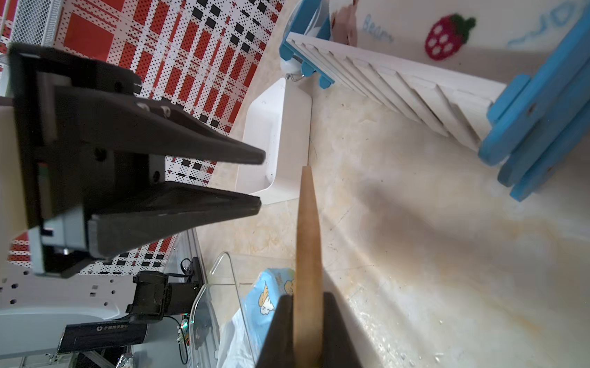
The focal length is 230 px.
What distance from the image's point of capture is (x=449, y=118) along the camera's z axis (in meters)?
0.165

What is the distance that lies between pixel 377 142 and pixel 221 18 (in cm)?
58.2

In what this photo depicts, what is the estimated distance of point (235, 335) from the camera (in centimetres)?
28.2

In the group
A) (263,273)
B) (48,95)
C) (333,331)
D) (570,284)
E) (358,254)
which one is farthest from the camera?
(263,273)

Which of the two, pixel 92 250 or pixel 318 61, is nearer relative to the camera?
pixel 92 250

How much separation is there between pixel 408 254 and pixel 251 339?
0.609 feet

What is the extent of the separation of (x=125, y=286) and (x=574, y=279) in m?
0.595

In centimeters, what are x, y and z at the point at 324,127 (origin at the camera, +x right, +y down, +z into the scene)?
(4.7, -8.4, 36.4)

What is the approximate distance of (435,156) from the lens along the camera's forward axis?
0.222 metres

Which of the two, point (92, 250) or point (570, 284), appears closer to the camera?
point (92, 250)

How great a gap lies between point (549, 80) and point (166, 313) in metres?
0.636

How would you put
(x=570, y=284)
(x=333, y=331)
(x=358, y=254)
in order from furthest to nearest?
1. (x=358, y=254)
2. (x=570, y=284)
3. (x=333, y=331)

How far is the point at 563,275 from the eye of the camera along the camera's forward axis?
14.4 centimetres

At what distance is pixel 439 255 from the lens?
0.201 m

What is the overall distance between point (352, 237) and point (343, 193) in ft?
0.182

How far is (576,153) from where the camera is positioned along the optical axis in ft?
0.496

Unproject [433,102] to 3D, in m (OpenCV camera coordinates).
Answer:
(0.096, -0.052, 0.157)

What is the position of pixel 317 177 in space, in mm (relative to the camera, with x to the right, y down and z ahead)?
(35, -9, 348)

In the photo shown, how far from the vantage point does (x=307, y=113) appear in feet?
1.286

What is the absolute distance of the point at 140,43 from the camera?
574 mm

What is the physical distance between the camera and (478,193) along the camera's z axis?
0.620ft

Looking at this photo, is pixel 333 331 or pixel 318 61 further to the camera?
pixel 318 61

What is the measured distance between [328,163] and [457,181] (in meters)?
0.166
